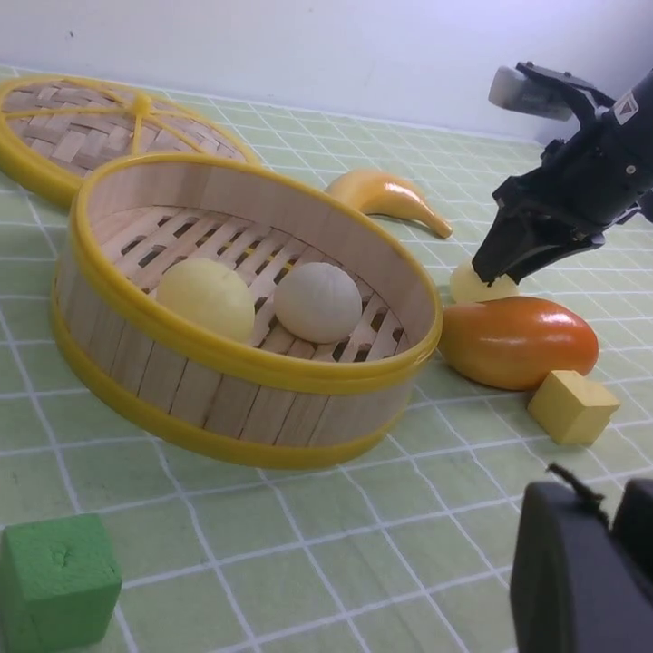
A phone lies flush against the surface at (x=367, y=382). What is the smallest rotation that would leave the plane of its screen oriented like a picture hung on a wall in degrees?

6

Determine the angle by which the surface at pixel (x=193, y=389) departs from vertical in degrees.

2

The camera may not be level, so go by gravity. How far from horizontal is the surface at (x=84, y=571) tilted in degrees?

1

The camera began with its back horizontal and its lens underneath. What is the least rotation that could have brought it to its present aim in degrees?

59

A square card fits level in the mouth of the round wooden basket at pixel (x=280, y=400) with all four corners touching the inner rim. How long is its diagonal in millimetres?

206

